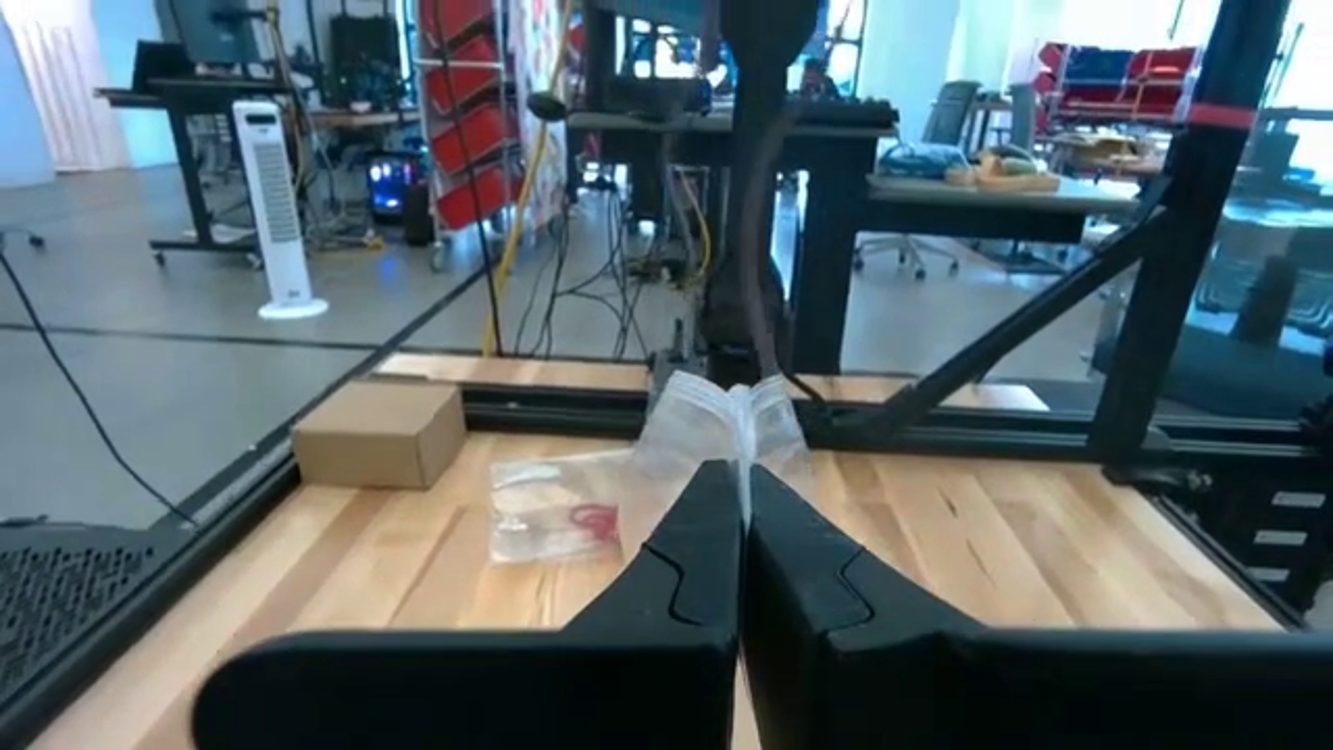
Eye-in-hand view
The real-world width of the small brown cardboard box @ [382, 436] is close to 0.139 m.
The small brown cardboard box @ [382, 436] is at a depth of 0.542 m.
